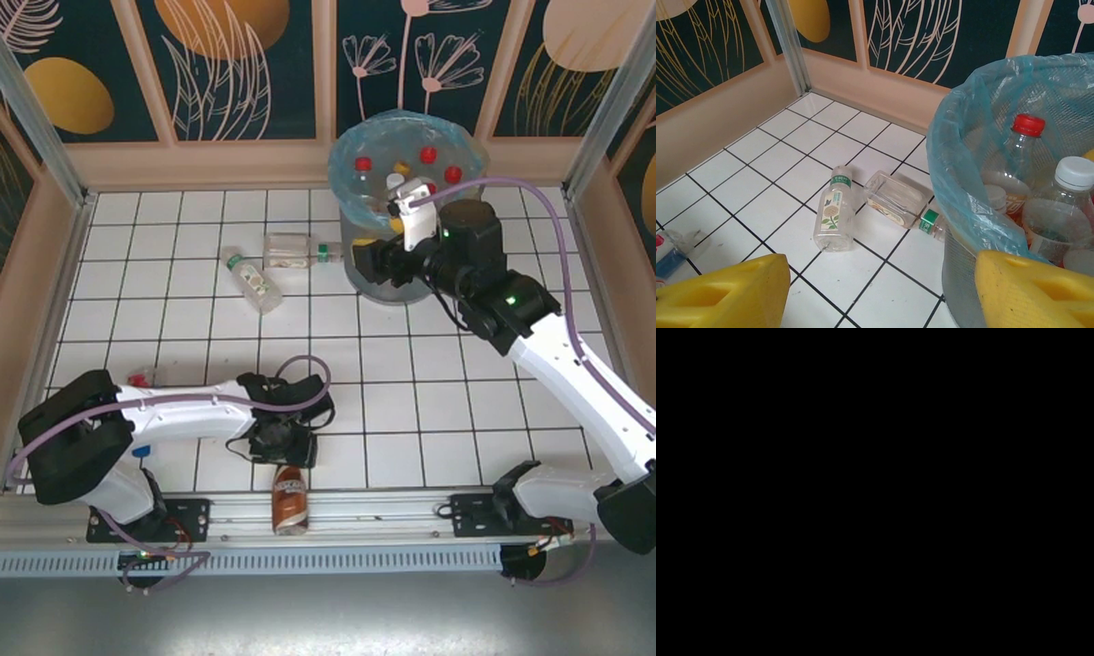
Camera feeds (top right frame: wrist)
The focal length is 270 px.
### What's the camera's distance to the white-capped bottle at pixel <1070, 188>, in cm? Leave out the unit.
25

### From the camera's point of view, is pixel <818, 216> or the red-capped bottle at pixel <1022, 151> farther away?
pixel <818, 216>

### Range to pixel <1082, 29>, in cm? Leave out the unit.
37

### Could you estimate how far pixel <793, 101> is from the camera, in cm? Leave out the unit.
84

### Is the distance from the camera to pixel <808, 262> smaller than the distance from the camera to pixel <710, 12>?
Yes

